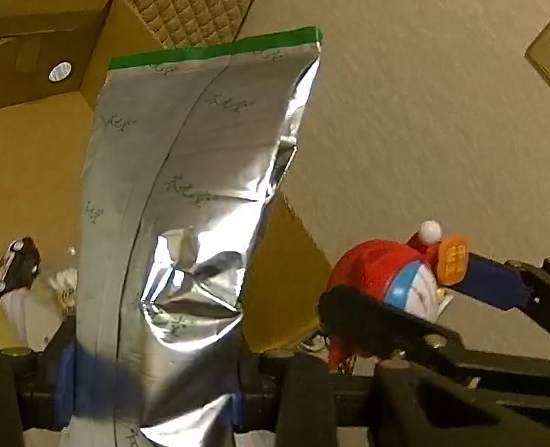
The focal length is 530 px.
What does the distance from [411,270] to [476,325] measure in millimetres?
681

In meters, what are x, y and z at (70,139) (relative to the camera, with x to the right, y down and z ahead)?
(-0.191, -0.079, 0.472)

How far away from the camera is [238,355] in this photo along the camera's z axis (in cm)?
11.3

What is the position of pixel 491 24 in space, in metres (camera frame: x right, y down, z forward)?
(0.319, -0.269, 0.676)

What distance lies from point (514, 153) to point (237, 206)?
2.279ft

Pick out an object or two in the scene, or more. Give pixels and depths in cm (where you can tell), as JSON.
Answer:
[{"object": "tall silver foil pouch", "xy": [200, 176]}, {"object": "small toy car", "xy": [18, 265], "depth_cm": 34.6}]

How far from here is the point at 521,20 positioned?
646 mm

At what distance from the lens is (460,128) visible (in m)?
0.752

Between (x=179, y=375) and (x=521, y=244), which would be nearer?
(x=179, y=375)

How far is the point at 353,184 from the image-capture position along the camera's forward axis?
907 mm

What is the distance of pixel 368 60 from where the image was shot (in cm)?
82.8

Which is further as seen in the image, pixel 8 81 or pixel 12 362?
pixel 8 81

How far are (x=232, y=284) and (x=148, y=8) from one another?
799mm

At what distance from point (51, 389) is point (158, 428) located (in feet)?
0.085

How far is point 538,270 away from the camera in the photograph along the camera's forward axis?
21.8 cm

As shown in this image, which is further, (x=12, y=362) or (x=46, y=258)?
(x=46, y=258)

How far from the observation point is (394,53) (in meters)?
0.793

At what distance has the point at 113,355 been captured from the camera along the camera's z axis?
0.112 meters
